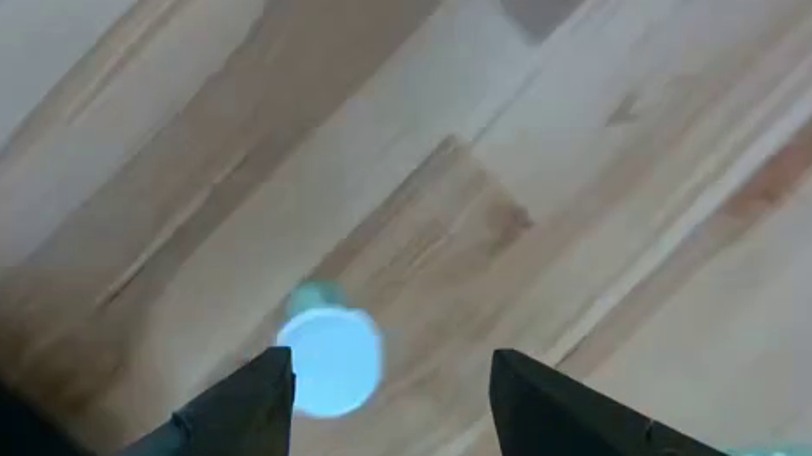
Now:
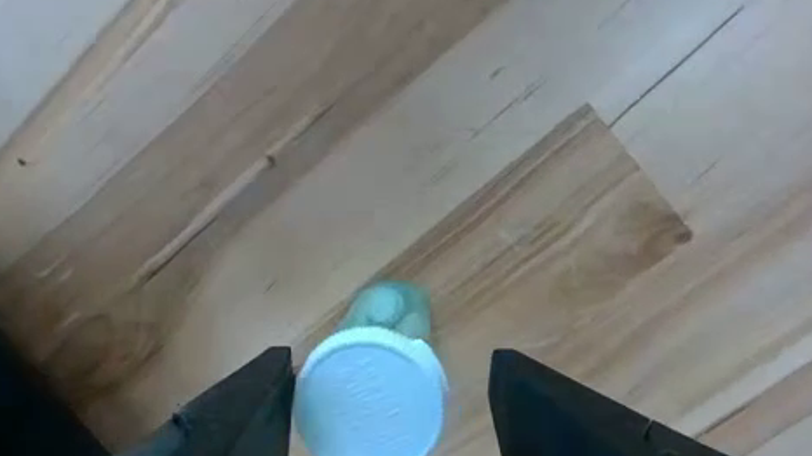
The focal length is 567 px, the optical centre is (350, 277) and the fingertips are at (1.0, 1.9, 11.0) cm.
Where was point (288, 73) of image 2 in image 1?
[221, 122]
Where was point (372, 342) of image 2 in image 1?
[326, 315]
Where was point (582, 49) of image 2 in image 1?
[443, 95]
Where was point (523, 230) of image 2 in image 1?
[415, 231]
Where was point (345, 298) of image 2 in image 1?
[279, 301]
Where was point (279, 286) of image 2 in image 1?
[227, 296]
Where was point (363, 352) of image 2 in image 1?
[322, 322]
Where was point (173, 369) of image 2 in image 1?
[139, 378]
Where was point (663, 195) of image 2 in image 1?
[511, 195]
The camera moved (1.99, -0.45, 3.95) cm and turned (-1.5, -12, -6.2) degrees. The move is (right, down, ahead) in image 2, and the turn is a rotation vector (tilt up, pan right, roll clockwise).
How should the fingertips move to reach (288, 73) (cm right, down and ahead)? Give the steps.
In image 1: (221, 122)
Lens distortion: small
Corrected for the turn = (221, 122) rotated by (1.5, 12, 6.2) degrees = (359, 103)
Shift in x = 359 - 288 = 71 px
Pixels from centre = 359 - 350 = 9 px
Depth = (focal length * move right - pixels from centre * move ahead) / shift = (567 * 1.99 - 9 * 3.95) / 71 = (1128.33 - 35.55) / 71 = 1092.78 / 71 = 15.4 cm
Right of the camera = (x - centre x) * depth / focal length = (288 - 350) * 15.4 / 567 = -1.7 cm
Down from the camera = (y - centre y) * depth / focal length = (73 - 277) * 15.4 / 567 = -5.5 cm
From the fingertips = (right, down, depth) - fingertips = (-1.7, -5.5, 15.4) - (1.0, 1.9, 11.0) = (-2.7, -7.4, 4.4) cm
Between the fingers? no
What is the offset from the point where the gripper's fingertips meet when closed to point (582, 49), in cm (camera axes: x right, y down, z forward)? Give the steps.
In image 1: (443, 95)
Lens distortion: small
Corrected for the turn = (443, 95) rotated by (1.5, 12, 6.2) degrees = (594, 85)
Shift in y = 85 - 49 = 36 px
Pixels from centre = 85 - 277 = -192 px
Depth = (focal length * move down - pixels from centre * move ahead) / shift = (567 * (-0.45) - (-192) * 3.95) / 36 = (-255.15 - (-758.4)) / 36 = 503.25 / 36 = 14.0 cm
Right of the camera = (x - centre x) * depth / focal length = (582 - 350) * 14.0 / 567 = 5.7 cm
Down from the camera = (y - centre y) * depth / focal length = (49 - 277) * 14.0 / 567 = -5.6 cm
From the fingertips = (right, down, depth) - fingertips = (5.7, -5.6, 14.0) - (1.0, 1.9, 11.0) = (4.7, -7.5, 3.0) cm
Between the fingers? no
